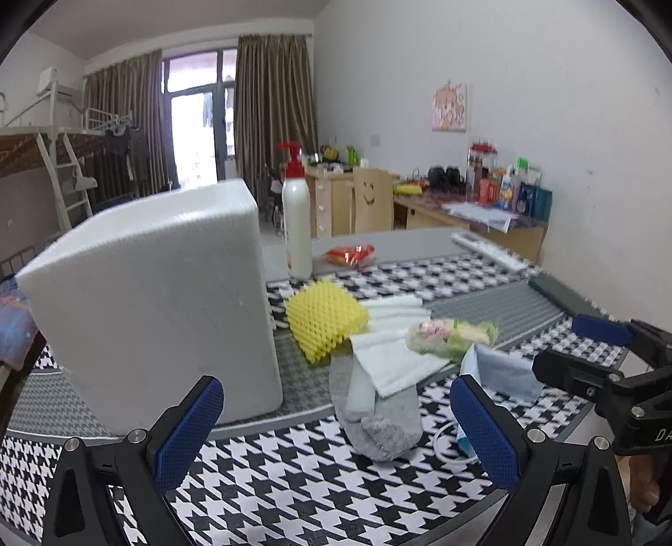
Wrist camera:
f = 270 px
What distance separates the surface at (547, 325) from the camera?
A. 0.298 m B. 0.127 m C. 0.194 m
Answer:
A. 0.298 m
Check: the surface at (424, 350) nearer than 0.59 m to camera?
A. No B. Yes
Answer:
B. Yes
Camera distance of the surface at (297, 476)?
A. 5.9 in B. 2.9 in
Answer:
A. 5.9 in
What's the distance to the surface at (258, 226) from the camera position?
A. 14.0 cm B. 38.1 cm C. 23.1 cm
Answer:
A. 14.0 cm
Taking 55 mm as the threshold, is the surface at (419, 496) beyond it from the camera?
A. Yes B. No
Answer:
A. Yes
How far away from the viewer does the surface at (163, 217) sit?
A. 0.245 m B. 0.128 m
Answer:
A. 0.245 m
